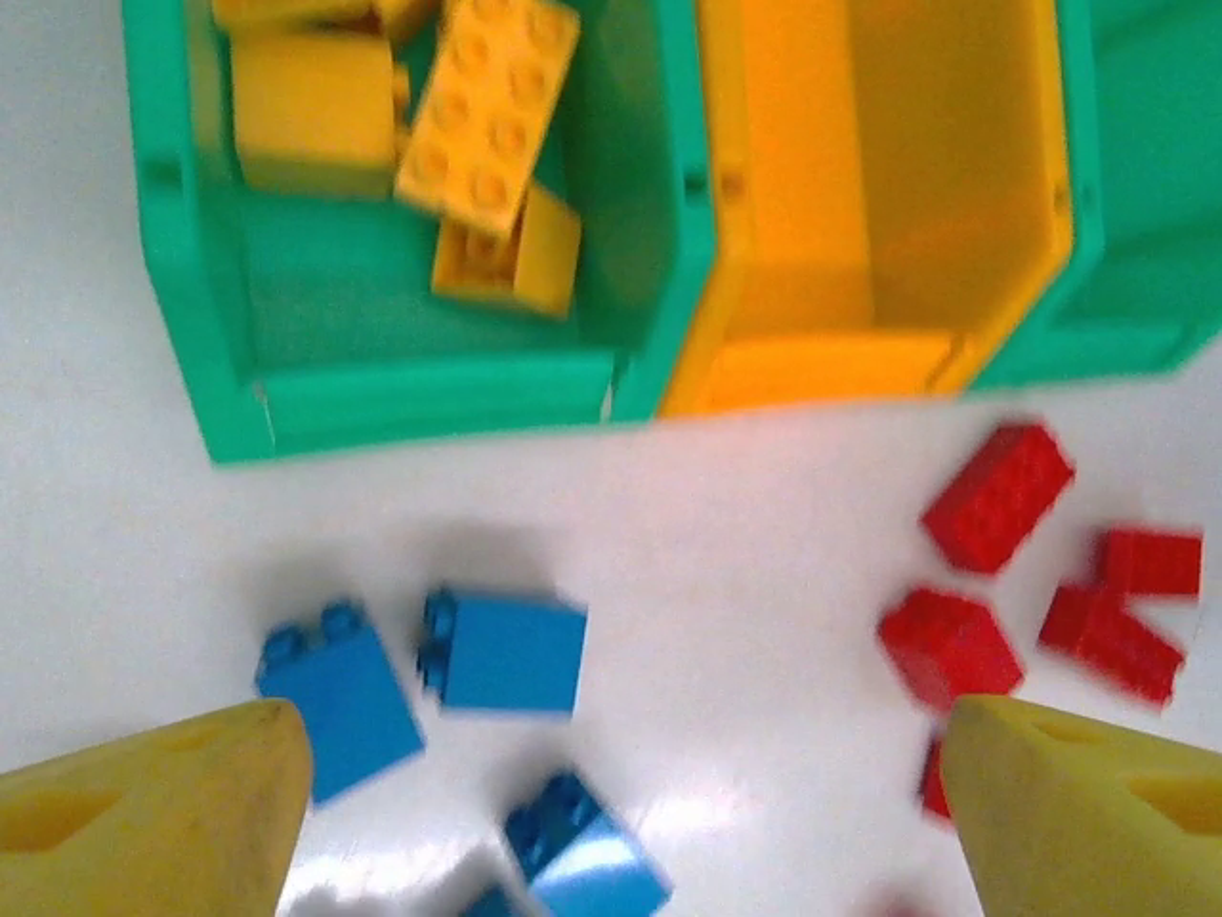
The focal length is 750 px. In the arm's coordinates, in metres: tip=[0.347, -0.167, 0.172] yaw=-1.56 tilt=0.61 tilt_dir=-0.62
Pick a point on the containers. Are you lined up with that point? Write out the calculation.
Containers: pixel (442, 402)
Where the gripper would land, going straight down: (453, 599)
Gap right in the picture ≈ -0.005 m
Gap up in the picture ≈ 0.054 m
Picture right, in the arm's axes = (cos(yaw), sin(yaw)) = (cos(-1.56), sin(-1.56)) = (0.011, -1.000)
Picture up, in the arm's axes = (-sin(yaw), cos(yaw)) = (1.000, 0.011)
Move = gap right × picture right + gap up × picture up = -0.005 × (0.011, -1.000) + 0.054 × (1.000, 0.011) = (0.054, 0.006) m
Goal = tip + move = (0.347, -0.167) + (0.054, 0.006) = (0.401, -0.161) m
Length of the move = √(0.054² + 0.006²) = 0.054 m
Lined up (within 0.02 m)? 0.054 ≥ 0.02, so no
